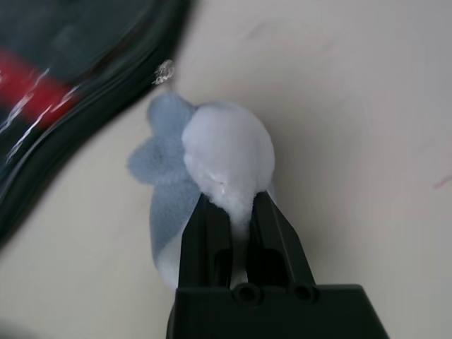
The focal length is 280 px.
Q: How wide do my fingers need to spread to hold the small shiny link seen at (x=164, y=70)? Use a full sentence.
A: A gripper closing on the small shiny link seen at (x=164, y=70) needs an opening of about 11 mm.
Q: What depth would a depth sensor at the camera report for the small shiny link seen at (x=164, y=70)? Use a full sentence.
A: From the viewpoint of this photo, the small shiny link seen at (x=164, y=70) is 182 mm away.
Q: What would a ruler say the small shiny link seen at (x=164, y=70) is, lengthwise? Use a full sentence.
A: End to end, the small shiny link seen at (x=164, y=70) spans about 19 mm.
